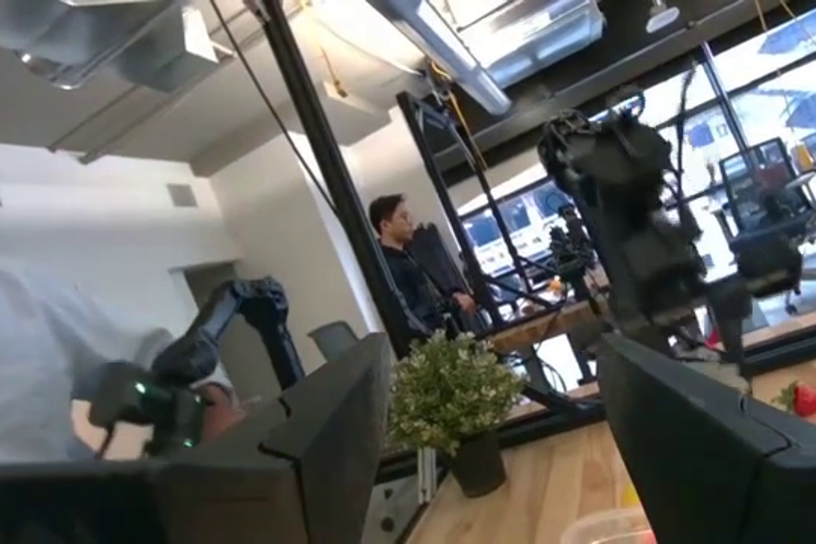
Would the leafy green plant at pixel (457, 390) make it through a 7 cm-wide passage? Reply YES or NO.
NO.
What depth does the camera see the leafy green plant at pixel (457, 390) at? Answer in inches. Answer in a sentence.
Seen from the camera, the leafy green plant at pixel (457, 390) lies at a depth of 24.6 in.
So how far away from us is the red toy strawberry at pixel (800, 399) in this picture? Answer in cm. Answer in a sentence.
The camera sees the red toy strawberry at pixel (800, 399) at a depth of 52.9 cm.
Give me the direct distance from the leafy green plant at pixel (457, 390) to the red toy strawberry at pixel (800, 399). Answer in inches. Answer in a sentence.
A string stretched from the leafy green plant at pixel (457, 390) to the red toy strawberry at pixel (800, 399) would measure 15.2 in.
